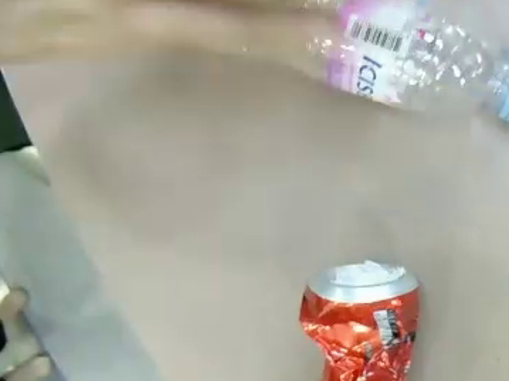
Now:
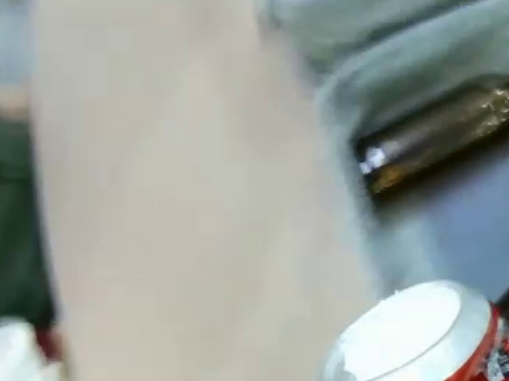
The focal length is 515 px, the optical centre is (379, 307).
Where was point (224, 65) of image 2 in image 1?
out of view
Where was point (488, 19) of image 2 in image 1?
out of view
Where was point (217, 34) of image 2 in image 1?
out of view
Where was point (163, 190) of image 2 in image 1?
out of view
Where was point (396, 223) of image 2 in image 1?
out of view
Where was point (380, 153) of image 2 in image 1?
out of view
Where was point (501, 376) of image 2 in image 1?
on the gripper
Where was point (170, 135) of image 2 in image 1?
out of view
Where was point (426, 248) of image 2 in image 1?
out of view
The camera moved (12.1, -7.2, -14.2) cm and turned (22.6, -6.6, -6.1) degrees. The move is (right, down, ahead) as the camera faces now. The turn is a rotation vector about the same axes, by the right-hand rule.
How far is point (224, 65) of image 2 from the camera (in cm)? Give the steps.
Match in image 1: out of view, so can't triangulate
Depth by eye: about 43.8 cm
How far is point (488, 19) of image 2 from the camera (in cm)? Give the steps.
Match in image 1: out of view, so can't triangulate
Depth by eye: about 31.8 cm
